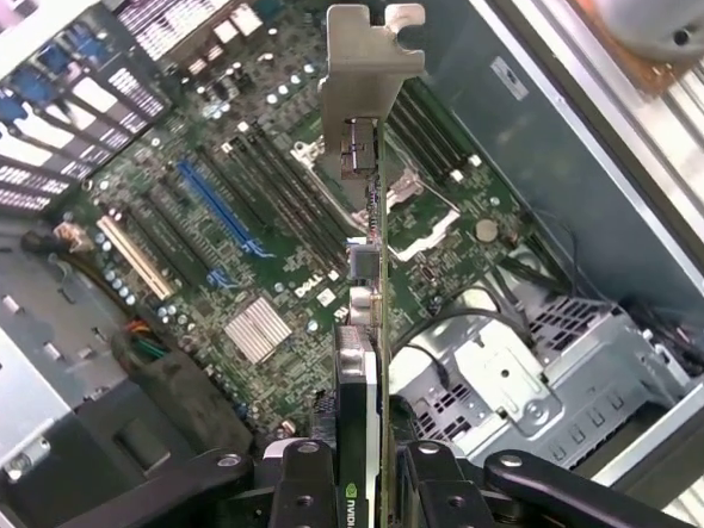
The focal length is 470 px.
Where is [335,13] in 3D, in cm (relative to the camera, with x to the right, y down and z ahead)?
(-0.4, -6.8, 12.7)

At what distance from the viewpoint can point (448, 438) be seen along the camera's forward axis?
0.35 metres

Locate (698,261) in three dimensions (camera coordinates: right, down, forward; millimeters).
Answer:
(203, -1, 278)

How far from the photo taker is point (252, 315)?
399mm

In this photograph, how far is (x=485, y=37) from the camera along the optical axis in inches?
11.46

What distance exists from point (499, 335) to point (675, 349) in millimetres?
115

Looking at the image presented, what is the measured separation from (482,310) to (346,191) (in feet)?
0.50

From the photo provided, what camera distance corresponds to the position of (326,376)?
1.351 ft

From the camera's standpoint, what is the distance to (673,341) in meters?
0.32

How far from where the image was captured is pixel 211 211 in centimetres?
40.4

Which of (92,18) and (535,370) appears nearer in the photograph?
(92,18)

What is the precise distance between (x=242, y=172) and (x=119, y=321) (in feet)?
0.53

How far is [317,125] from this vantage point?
1.349 feet

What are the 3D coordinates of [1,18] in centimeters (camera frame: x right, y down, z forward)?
(-30.3, -21.3, 39.7)

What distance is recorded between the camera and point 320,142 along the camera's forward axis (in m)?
0.41

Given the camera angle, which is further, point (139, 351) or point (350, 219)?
point (350, 219)

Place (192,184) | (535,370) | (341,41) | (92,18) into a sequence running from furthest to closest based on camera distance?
(192,184) > (535,370) > (92,18) > (341,41)

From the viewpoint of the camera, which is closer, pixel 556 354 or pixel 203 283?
pixel 556 354

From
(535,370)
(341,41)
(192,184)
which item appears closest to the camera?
(341,41)

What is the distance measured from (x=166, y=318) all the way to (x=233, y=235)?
0.09 metres

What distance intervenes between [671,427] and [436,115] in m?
0.29

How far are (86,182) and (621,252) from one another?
42.9cm

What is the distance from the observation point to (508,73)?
302 mm
